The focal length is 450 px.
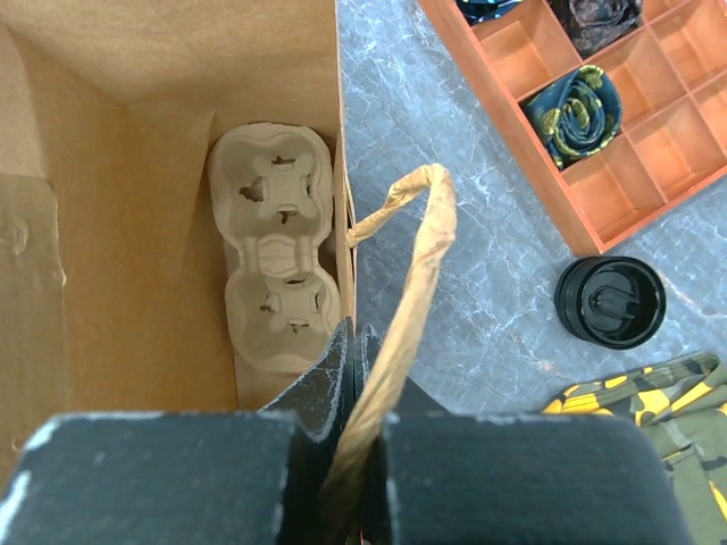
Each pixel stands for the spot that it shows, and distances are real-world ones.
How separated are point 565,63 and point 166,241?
43.4cm

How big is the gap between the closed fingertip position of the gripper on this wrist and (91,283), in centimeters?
13.2

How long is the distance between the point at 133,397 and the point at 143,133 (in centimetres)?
13.9

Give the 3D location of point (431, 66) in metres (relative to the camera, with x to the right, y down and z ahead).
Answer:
(0.076, -0.225, 0.479)

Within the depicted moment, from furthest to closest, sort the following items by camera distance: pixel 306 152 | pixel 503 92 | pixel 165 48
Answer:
pixel 503 92 > pixel 306 152 > pixel 165 48

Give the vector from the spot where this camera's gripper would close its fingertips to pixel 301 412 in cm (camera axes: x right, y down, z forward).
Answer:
(-0.9, 0.4, -6.9)

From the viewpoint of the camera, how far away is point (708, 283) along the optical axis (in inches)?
19.54

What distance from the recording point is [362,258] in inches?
18.20

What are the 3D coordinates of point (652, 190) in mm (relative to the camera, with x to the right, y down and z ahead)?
(298, -85, 450)

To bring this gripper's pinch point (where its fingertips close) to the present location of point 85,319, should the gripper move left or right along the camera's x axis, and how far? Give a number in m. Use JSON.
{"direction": "left", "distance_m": 0.122}

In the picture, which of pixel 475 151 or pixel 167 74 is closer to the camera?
pixel 167 74

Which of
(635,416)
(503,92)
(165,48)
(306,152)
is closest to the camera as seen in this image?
(165,48)

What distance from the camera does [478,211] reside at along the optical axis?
47.6 cm

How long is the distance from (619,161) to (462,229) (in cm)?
18.2

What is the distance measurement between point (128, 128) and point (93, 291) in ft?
0.285

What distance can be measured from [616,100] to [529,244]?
0.524 feet

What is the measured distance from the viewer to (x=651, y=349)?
48.7 centimetres

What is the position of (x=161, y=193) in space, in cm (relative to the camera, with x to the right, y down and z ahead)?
(-11.5, -4.6, 25.4)

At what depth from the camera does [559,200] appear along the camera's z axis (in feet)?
1.481

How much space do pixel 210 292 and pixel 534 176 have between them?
349mm

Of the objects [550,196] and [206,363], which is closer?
[206,363]

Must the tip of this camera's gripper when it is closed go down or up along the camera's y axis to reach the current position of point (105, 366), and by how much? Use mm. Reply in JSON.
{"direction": "down", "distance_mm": 23}

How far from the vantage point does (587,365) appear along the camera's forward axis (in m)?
0.479

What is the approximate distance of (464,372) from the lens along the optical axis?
0.466 meters

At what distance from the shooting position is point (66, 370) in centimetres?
18.5

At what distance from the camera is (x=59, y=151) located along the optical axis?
188 millimetres
